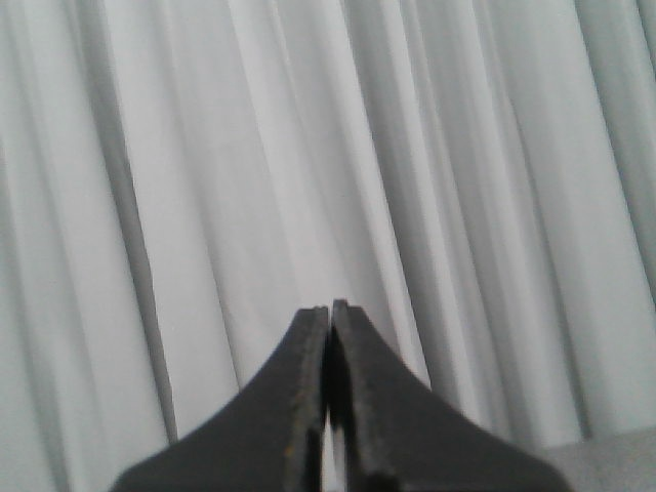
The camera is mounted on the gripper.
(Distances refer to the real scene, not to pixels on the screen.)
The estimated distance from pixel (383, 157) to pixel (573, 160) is 10.2 inches.
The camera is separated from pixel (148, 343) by 25.8 inches.
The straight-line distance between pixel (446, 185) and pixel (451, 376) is 10.3 inches.
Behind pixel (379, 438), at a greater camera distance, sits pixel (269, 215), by 24.3 inches.
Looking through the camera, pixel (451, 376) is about 26.4 inches away.
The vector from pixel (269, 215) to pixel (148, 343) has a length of 9.0 inches.
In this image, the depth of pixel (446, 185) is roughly 27.9 inches.
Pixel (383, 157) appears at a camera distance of 28.8 inches.
